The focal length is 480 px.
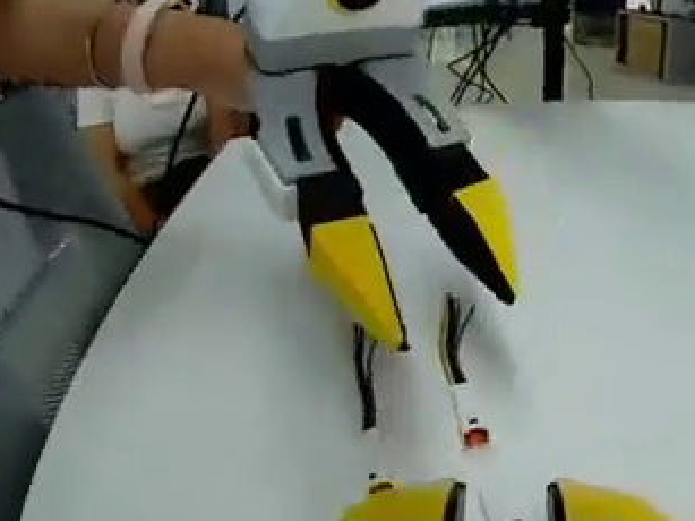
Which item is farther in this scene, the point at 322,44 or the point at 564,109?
the point at 564,109

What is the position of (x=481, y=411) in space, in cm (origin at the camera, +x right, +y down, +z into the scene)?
(5.3, 6.2, 18.5)

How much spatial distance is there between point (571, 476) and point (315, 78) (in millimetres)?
196

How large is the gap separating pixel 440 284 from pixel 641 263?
12.4 centimetres

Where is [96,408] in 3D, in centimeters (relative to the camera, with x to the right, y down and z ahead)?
(-14.3, 7.5, 22.7)

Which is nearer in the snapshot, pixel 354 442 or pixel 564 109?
pixel 354 442

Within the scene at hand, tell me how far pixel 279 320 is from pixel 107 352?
11.6 cm

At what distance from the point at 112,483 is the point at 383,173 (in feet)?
1.091

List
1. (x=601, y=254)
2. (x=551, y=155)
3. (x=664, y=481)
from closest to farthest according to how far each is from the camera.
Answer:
(x=664, y=481) < (x=601, y=254) < (x=551, y=155)

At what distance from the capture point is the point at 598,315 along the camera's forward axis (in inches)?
8.57

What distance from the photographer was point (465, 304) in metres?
0.247

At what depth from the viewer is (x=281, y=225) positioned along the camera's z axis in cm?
36.8

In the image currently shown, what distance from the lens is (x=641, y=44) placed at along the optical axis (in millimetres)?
3832

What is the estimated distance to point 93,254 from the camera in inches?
12.92

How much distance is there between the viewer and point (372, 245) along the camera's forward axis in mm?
168

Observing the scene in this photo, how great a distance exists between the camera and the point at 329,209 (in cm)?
17.4

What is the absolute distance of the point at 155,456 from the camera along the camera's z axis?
7.70 inches

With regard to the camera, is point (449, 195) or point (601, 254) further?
point (601, 254)

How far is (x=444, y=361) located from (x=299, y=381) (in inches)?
2.72

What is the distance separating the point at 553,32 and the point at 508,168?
428mm

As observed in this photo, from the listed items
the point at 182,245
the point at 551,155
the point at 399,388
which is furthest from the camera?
the point at 551,155

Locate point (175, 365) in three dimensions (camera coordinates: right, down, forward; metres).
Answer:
(-0.097, 0.055, 0.247)

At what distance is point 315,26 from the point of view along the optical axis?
18.1 cm
